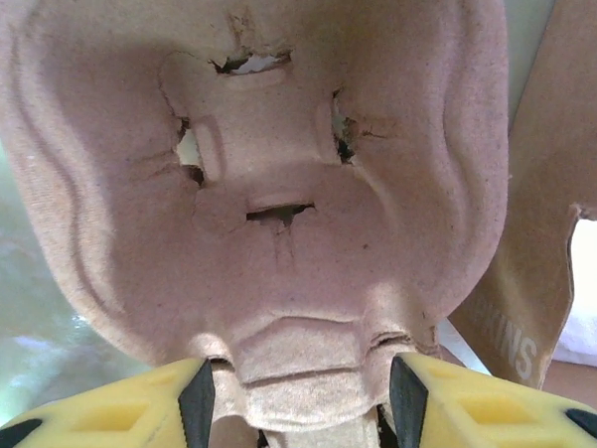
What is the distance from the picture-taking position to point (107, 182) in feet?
0.276

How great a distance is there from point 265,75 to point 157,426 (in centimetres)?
9.0

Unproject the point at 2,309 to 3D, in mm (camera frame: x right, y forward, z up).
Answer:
(-122, 156, -35)

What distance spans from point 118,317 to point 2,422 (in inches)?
5.67

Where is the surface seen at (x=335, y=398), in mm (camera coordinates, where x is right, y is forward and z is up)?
(9, 95, -43)

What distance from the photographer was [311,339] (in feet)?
0.306

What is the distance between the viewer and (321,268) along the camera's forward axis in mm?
103

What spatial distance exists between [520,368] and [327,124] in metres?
0.088

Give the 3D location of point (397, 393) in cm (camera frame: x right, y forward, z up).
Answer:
(2.2, 8.7, -3.8)

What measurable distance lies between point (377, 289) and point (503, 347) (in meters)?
0.049

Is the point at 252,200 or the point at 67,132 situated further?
the point at 252,200

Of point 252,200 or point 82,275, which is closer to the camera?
point 82,275

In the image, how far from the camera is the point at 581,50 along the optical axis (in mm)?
105

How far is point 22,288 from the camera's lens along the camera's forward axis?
0.504 feet

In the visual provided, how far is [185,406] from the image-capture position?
0.073 metres

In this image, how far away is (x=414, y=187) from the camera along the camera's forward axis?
0.095m

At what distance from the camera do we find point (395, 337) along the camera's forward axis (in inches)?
3.84

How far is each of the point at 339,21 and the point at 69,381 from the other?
0.179 metres

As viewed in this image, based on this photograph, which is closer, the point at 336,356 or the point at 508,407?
the point at 508,407

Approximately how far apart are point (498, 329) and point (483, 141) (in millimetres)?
64

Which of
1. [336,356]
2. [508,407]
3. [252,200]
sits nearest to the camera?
[508,407]

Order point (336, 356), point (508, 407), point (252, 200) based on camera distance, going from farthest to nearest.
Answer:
1. point (252, 200)
2. point (336, 356)
3. point (508, 407)

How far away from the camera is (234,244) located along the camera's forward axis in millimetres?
113
